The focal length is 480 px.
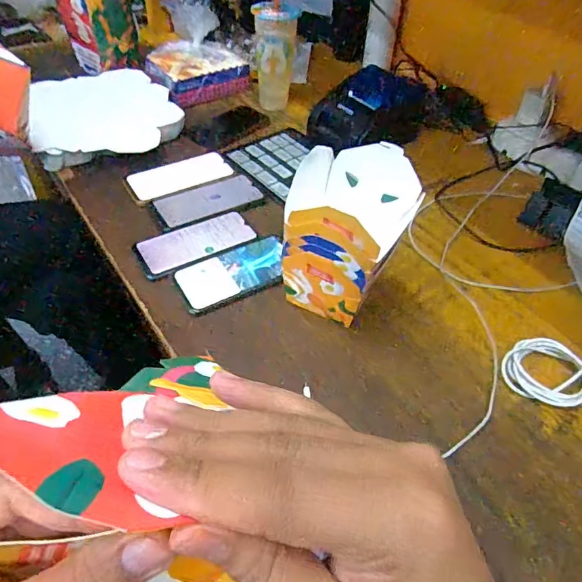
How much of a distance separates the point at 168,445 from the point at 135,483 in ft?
0.056

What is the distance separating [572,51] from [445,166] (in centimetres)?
25.1

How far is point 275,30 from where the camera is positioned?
831mm

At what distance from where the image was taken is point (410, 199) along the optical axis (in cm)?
52.1

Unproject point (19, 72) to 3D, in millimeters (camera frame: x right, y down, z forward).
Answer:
(-348, -279, 612)

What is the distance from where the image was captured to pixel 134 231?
0.672 metres

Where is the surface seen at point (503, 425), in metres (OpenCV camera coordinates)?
(0.231, 0.146, 0.518)

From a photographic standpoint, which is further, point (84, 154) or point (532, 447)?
point (84, 154)

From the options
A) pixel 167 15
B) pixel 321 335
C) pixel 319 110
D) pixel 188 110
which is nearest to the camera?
pixel 321 335

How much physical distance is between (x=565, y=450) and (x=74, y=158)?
784mm

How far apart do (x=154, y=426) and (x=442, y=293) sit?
0.524m

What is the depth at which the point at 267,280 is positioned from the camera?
0.622 meters

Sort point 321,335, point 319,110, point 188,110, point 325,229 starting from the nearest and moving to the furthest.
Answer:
point 325,229 < point 321,335 < point 319,110 < point 188,110

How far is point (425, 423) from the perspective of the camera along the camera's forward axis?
1.682 feet

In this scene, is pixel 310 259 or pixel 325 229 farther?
pixel 310 259

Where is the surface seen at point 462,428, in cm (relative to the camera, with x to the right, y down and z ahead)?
(18.2, 14.6, 50.8)

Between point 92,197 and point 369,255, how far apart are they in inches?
18.31

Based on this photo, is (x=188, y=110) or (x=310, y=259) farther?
(x=188, y=110)

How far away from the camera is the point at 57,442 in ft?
0.548

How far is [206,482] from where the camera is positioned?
5.82 inches

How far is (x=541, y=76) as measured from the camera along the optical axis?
2.644ft

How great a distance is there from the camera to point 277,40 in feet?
2.761

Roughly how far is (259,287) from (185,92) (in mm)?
511
